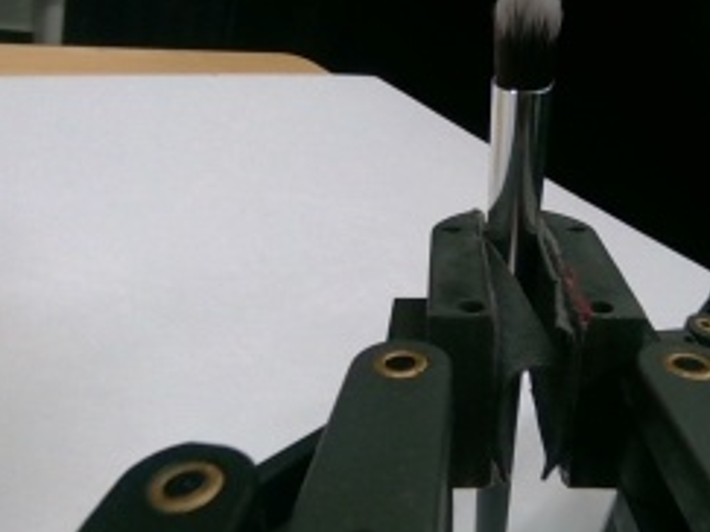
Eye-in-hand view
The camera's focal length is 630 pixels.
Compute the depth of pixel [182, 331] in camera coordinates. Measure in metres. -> It's roughly 0.254 metres from the lens.
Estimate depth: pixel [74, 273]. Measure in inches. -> Depth: 10.4 inches.
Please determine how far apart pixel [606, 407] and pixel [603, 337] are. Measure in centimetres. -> About 1.0 centimetres, straight-line.
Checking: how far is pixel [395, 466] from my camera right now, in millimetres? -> It's about 59 millimetres away.
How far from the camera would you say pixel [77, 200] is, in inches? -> Its depth is about 12.1 inches.
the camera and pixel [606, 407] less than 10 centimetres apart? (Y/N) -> Y
